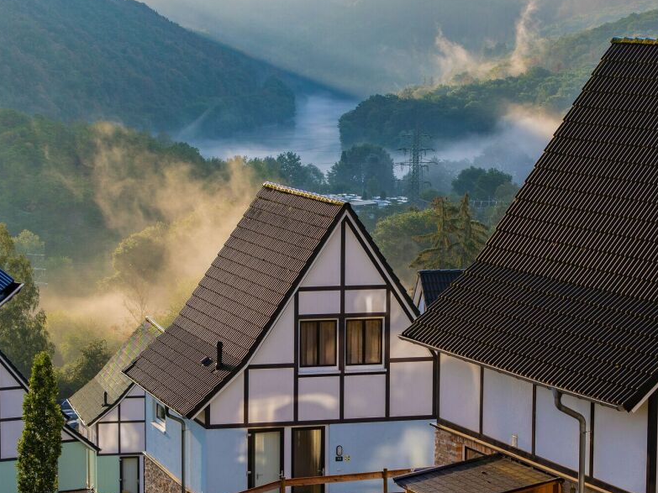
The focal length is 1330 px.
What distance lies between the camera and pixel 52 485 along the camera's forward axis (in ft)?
103

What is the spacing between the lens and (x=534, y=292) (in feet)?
65.5

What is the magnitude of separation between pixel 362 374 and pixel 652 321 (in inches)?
412

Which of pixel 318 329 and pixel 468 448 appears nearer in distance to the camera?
pixel 468 448

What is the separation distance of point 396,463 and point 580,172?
30.1 feet

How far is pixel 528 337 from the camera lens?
62.8 ft

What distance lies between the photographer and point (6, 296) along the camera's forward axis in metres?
15.1

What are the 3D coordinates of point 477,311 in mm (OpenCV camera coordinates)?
(2314, 1007, 20587)

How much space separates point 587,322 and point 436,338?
2.98 m

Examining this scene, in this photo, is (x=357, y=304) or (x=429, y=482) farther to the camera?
(x=357, y=304)

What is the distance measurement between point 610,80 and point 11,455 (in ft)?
85.7

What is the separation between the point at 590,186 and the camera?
20.4 metres

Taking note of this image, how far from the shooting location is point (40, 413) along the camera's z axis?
31512 mm

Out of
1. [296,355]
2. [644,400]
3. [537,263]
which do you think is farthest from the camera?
[296,355]

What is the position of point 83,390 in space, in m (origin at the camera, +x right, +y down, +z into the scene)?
(-8.85, 5.22, 48.04)

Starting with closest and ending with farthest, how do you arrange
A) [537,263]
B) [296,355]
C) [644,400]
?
[644,400] < [537,263] < [296,355]

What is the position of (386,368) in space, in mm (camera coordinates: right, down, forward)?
(1191, 2503, 27202)

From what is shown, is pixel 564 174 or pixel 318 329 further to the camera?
pixel 318 329

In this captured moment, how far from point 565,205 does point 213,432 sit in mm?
9161

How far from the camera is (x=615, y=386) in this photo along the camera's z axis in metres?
16.6

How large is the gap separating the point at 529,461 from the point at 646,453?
2688 mm

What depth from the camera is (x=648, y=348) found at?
1686cm

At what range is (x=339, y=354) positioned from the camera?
2684 cm
